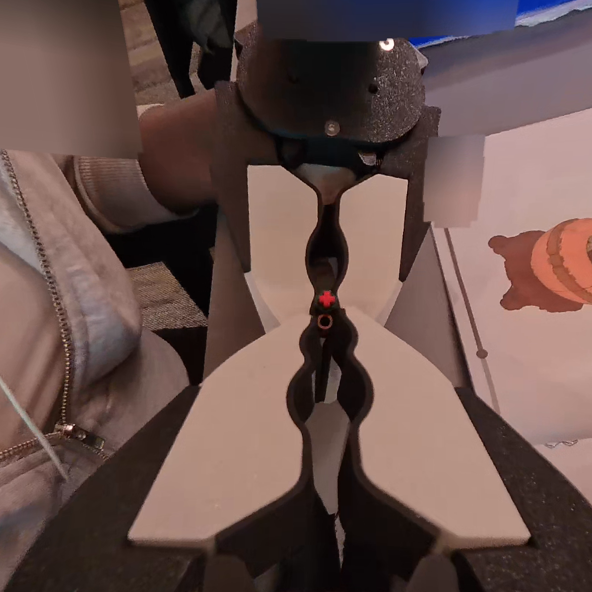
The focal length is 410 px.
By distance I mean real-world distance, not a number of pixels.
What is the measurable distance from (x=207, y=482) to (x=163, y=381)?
25.4 centimetres

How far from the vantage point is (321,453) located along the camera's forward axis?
18.7 cm

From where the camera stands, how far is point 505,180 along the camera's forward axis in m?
0.24

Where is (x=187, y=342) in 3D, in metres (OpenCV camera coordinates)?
(-0.107, 0.051, 0.421)

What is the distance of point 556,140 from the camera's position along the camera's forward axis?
24.6cm

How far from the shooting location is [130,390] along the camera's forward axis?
27.6 centimetres

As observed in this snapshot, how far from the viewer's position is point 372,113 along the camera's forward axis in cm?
16.4

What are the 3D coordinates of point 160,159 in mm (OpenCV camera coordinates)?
(-86, -86, 294)

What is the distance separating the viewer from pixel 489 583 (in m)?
0.05

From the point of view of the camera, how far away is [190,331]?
0.45m

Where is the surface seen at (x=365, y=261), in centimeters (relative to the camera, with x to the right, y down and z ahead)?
(2.8, -1.2, 15.7)

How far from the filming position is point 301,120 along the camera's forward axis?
0.16 m

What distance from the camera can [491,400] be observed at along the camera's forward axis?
6.80 inches
